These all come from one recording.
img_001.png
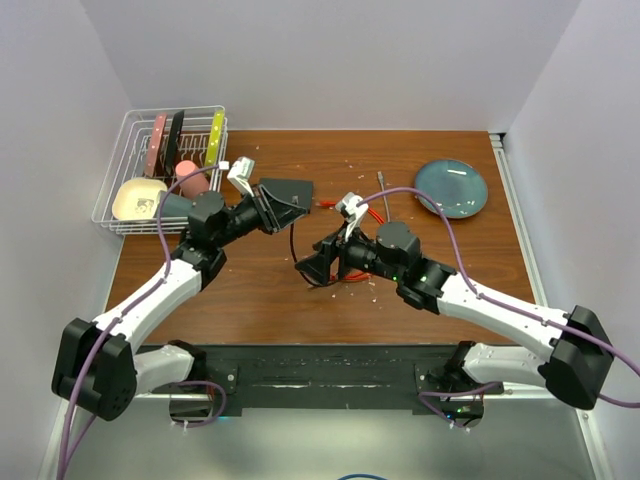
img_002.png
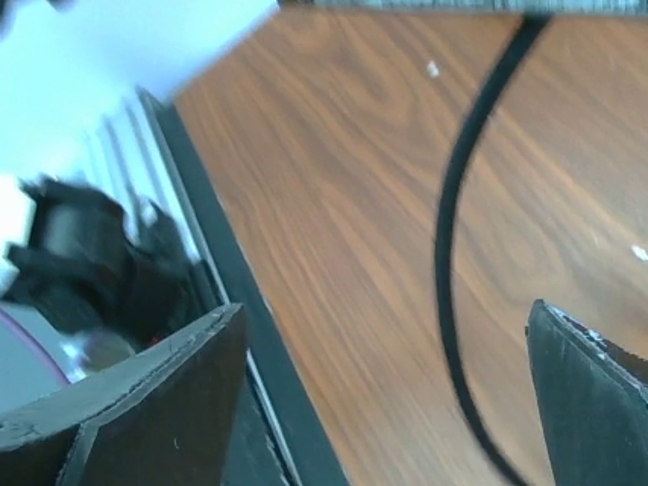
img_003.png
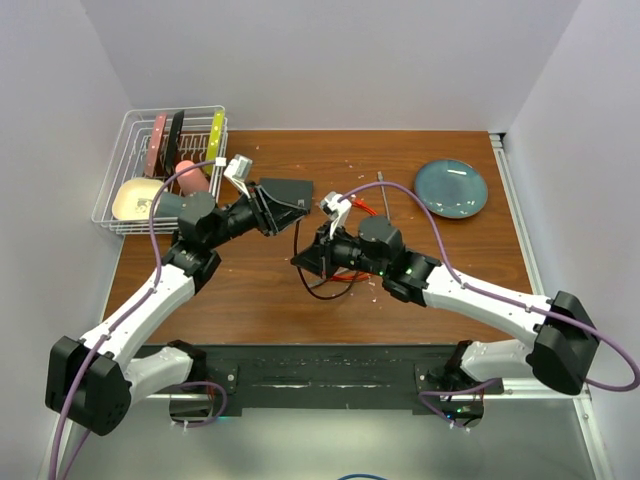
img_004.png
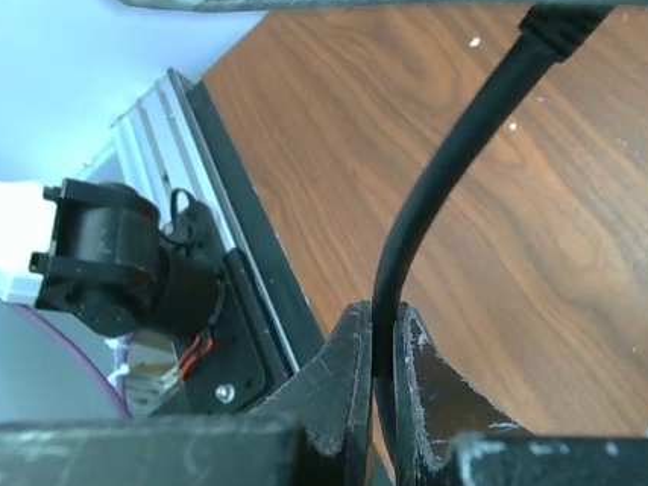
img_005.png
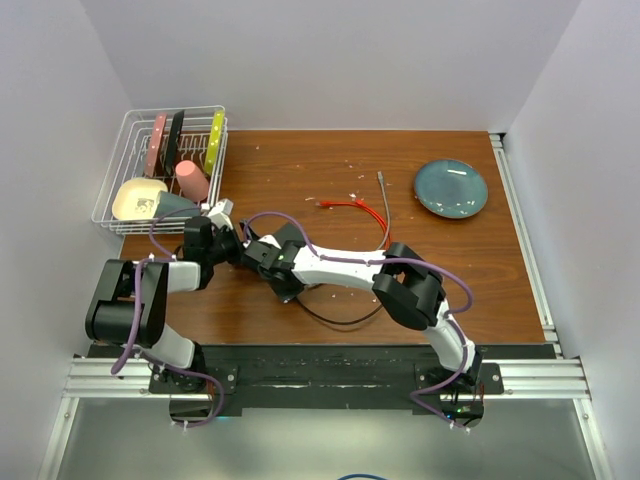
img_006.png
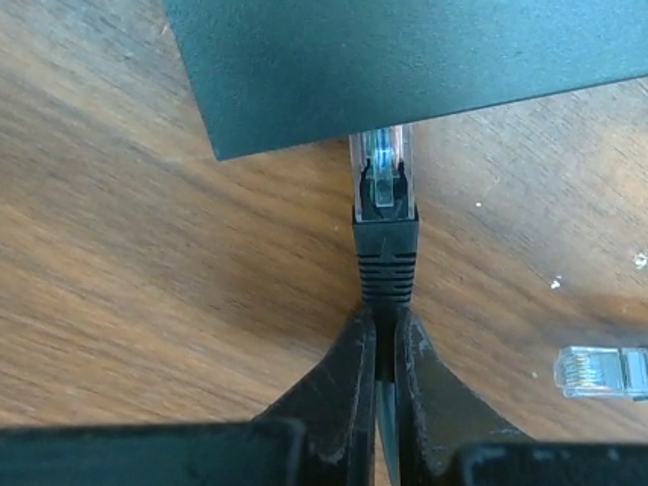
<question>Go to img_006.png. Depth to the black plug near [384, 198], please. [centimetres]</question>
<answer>approx. 11.6 centimetres</answer>
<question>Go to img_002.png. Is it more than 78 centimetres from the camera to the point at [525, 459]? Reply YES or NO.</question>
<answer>NO</answer>
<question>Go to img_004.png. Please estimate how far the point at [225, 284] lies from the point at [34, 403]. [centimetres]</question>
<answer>approx. 25.6 centimetres</answer>
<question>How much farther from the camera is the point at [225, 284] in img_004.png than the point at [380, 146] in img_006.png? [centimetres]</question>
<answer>37.6 centimetres</answer>
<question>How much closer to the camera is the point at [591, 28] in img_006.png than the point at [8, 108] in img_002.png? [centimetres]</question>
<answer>57.6 centimetres</answer>
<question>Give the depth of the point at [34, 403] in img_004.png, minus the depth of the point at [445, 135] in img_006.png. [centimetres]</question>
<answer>47.1 centimetres</answer>
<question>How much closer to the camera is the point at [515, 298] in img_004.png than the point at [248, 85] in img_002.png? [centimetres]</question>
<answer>25.5 centimetres</answer>
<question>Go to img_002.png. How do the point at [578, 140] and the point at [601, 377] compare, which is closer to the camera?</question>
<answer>the point at [601, 377]</answer>
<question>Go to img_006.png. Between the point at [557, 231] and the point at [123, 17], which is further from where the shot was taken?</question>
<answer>the point at [557, 231]</answer>
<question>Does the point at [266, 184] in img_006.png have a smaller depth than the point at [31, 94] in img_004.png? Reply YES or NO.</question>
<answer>YES</answer>
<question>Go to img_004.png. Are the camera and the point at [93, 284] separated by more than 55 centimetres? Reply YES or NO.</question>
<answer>NO</answer>
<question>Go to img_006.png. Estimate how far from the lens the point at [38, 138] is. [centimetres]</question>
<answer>approx. 12.7 centimetres</answer>
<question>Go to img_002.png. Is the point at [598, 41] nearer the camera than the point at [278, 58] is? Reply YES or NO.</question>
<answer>YES</answer>
